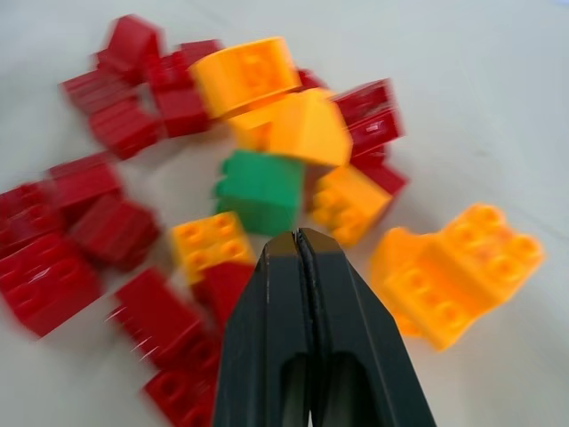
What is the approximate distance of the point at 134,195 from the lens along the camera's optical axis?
0.178 metres

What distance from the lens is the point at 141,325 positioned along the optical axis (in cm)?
12.2

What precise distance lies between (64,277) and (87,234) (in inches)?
0.81

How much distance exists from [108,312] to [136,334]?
3.4cm

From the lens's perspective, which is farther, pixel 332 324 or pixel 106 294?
pixel 106 294

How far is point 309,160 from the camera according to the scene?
0.532 ft

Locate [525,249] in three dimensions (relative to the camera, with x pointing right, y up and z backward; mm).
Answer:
(90, -13, -127)

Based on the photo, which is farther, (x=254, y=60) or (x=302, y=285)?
(x=254, y=60)

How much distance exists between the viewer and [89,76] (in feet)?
0.688

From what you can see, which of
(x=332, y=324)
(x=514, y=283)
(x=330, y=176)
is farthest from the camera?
(x=330, y=176)

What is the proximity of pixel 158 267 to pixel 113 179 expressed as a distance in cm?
4.8

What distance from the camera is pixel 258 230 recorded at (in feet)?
0.551

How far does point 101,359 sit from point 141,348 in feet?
0.101

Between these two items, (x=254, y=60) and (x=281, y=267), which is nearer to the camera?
(x=281, y=267)

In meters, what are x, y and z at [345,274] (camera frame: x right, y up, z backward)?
(0.013, -0.012, -0.071)

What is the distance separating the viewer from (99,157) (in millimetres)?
175

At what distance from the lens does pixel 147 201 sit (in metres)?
0.177

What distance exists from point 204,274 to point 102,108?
0.397ft

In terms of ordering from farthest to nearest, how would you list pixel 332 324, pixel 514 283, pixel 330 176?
pixel 330 176 > pixel 514 283 > pixel 332 324

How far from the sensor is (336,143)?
0.542 feet

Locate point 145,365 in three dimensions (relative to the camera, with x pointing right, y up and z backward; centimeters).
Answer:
(-5.3, -6.0, -13.6)

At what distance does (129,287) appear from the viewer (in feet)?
0.424

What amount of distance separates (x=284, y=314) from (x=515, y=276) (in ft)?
0.337
